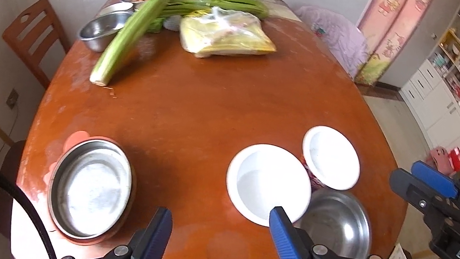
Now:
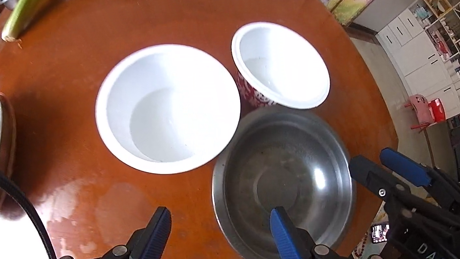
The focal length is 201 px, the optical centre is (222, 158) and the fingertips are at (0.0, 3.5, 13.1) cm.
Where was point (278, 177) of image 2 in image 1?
[321, 230]
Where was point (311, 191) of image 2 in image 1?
[342, 240]
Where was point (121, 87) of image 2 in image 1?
[239, 170]
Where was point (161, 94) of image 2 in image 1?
[254, 174]
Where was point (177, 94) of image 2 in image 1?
[265, 175]
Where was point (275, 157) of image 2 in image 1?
[321, 218]
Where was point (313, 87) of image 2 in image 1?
[348, 173]
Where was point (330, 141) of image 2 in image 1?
[356, 209]
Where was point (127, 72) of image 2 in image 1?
[244, 162]
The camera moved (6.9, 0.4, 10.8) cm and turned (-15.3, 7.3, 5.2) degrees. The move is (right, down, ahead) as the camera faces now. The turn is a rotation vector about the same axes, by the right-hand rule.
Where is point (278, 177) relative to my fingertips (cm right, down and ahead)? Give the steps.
In image 1: (321, 230)
Lens distortion: too large to triangulate
Estimated depth ≈ 19.7 cm
Right of the camera = (x - centre x) × depth / focal length = (278 - 222) × 19.7 / 201 = 5.5 cm
Down from the camera = (y - centre y) × depth / focal length = (177 - 158) × 19.7 / 201 = 1.9 cm
From the fingertips = (right, down, depth) - fingertips = (5.5, 1.9, 19.7) - (0.0, 3.5, 13.1) = (5.5, -1.6, 6.6) cm
If I closed now, would that point be between the fingertips? no
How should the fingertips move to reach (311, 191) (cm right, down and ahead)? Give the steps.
In image 1: (342, 240)
Lens distortion: too large to triangulate
Estimated depth ≈ 20.1 cm
Right of the camera ≈ 9.7 cm
Down from the camera ≈ 3.6 cm
From the fingertips = (right, down, depth) - fingertips = (9.7, 3.6, 20.1) - (0.0, 3.5, 13.1) = (9.7, 0.1, 7.0) cm
If I closed now, would that point be between the fingertips? no
